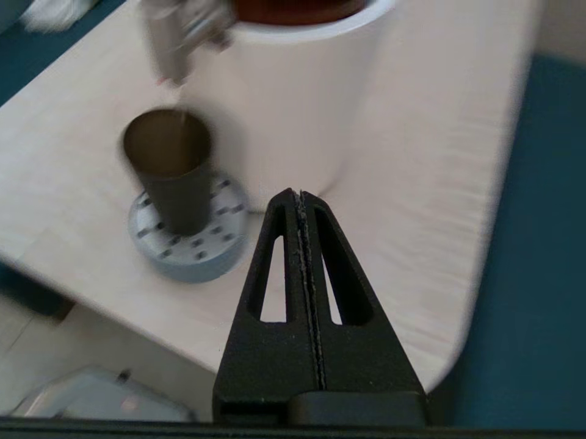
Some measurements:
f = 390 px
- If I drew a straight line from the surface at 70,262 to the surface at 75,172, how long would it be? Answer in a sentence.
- The surface at 70,262 and the surface at 75,172 are 12.5 centimeters apart.
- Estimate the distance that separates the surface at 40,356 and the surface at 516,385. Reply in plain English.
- Straight-line distance, the surface at 40,356 to the surface at 516,385: 113.3 centimeters.
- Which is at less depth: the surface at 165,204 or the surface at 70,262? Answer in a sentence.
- Looking at the surface at 165,204 and the surface at 70,262, what sits nearer the lens is the surface at 165,204.
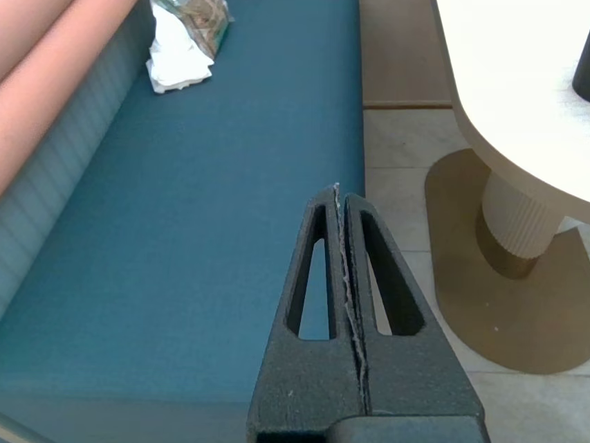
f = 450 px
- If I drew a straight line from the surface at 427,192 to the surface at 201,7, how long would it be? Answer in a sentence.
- The surface at 427,192 and the surface at 201,7 are 78.2 centimeters apart.
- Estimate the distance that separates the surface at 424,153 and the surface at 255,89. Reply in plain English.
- Straight-line distance, the surface at 424,153 to the surface at 255,89: 67.3 centimeters.
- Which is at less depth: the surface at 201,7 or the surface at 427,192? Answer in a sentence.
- Looking at the surface at 201,7 and the surface at 427,192, what sits nearer the lens is the surface at 201,7.
